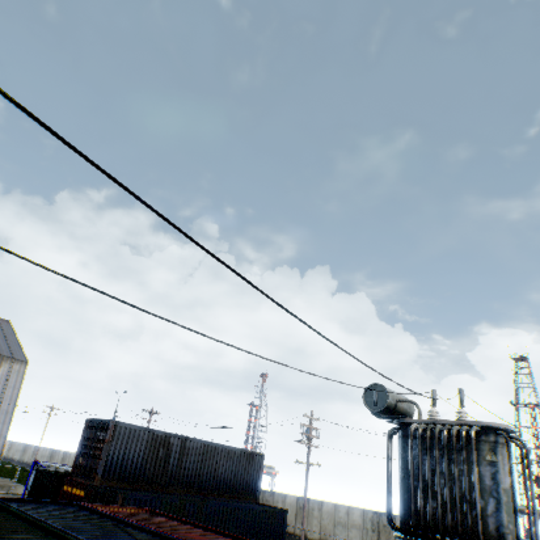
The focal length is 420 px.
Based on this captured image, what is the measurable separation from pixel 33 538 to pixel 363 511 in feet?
97.6

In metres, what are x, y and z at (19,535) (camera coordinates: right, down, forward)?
(-4.57, 4.84, 7.22)

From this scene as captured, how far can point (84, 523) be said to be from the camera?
9510mm

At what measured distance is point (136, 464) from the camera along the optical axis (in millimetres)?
21266

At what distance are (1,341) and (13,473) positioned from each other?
878 inches

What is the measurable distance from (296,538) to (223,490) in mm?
12676

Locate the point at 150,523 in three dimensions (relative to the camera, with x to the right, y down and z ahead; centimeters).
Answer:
(-335, 707, 1130)

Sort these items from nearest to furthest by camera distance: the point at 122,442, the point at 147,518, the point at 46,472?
the point at 147,518, the point at 122,442, the point at 46,472

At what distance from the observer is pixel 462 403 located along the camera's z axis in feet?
38.4

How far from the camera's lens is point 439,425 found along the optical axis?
10.8 m

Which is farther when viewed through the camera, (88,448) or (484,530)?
(88,448)

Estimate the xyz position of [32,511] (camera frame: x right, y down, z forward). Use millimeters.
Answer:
(-5860, 5967, 9810)

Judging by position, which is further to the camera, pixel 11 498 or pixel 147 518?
pixel 147 518

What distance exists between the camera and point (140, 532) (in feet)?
31.6

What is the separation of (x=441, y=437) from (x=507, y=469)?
1.51 m

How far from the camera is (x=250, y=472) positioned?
2740 centimetres

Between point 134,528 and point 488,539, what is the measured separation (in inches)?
321

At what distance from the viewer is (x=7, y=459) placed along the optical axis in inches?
2877

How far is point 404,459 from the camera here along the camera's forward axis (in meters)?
11.3

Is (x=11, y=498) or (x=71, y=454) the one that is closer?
(x=11, y=498)

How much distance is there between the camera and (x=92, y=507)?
11.4 meters

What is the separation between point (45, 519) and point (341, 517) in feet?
94.2

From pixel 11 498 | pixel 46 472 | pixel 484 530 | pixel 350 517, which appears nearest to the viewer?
pixel 484 530
